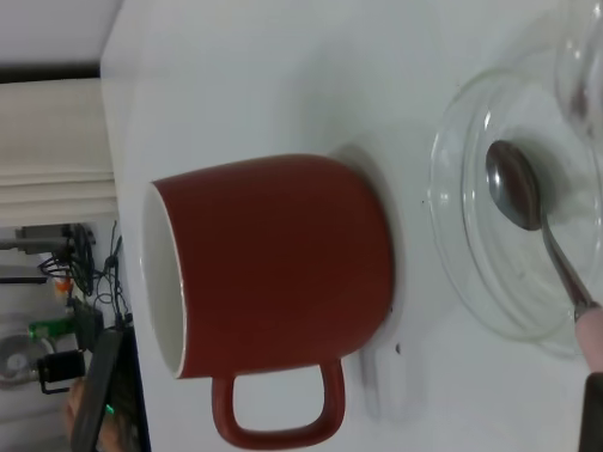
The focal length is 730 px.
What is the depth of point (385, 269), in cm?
29.7
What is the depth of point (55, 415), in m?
2.579
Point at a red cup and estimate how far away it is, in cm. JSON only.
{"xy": [267, 256], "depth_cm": 27.0}
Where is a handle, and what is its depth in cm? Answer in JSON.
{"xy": [312, 434], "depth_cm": 31.4}
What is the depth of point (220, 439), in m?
0.593
